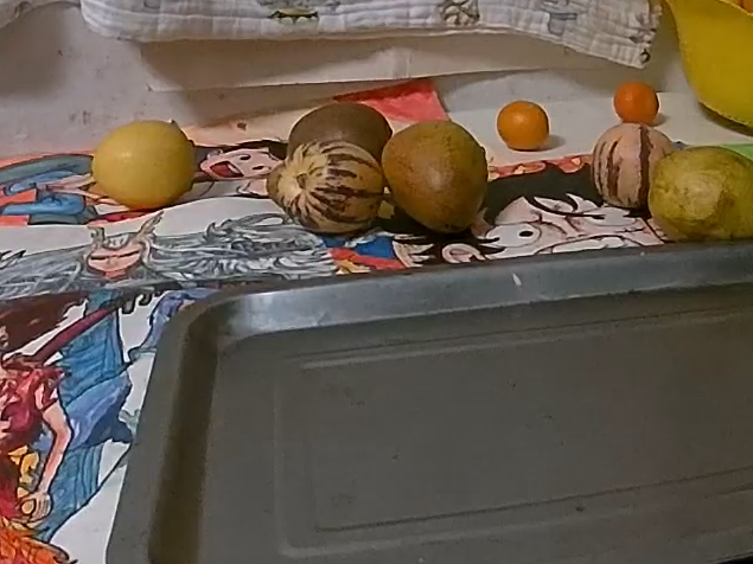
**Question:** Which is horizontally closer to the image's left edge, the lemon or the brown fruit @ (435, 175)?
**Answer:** the lemon

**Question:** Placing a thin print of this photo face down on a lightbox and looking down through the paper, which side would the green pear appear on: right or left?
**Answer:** left

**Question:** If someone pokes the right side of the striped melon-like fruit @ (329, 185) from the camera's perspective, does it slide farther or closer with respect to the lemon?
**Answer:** closer

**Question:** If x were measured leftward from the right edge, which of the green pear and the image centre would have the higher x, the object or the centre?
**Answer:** the centre

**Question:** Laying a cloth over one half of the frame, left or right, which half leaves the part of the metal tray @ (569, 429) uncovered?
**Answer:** left

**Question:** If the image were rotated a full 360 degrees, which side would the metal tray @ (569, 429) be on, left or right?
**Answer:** right

